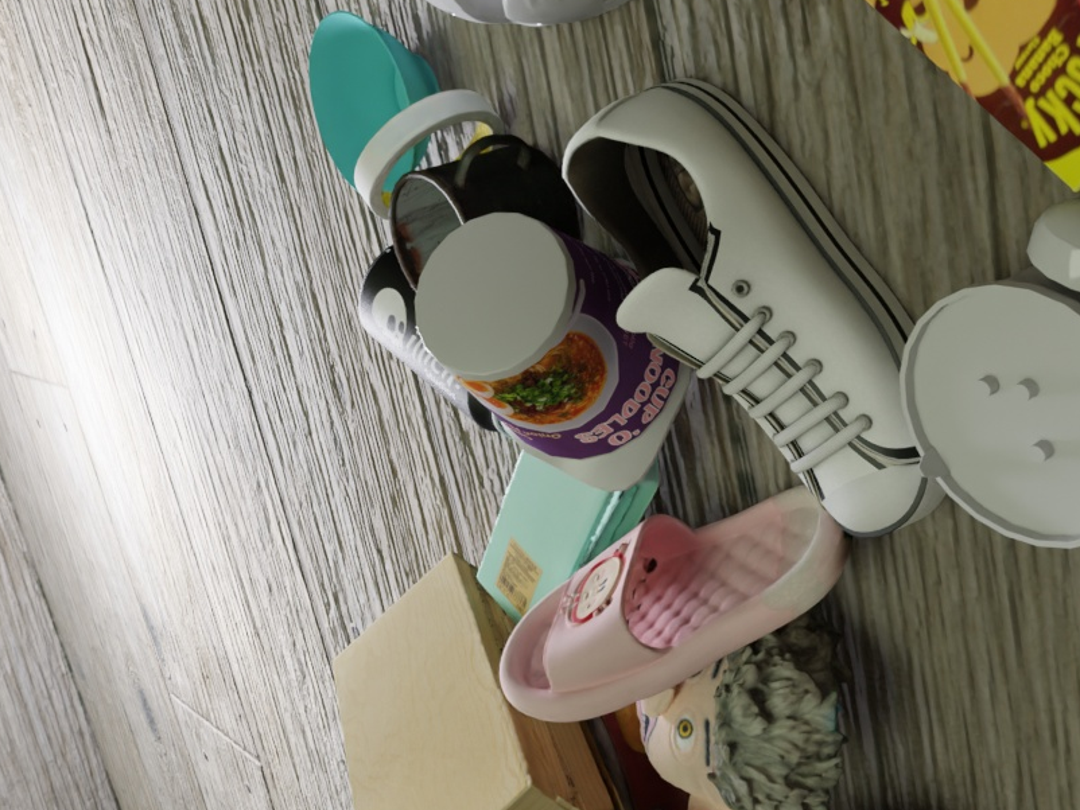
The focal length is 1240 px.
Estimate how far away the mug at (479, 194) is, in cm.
71.1
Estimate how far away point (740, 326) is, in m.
0.53
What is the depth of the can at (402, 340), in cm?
77.8
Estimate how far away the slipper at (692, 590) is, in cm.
65.1
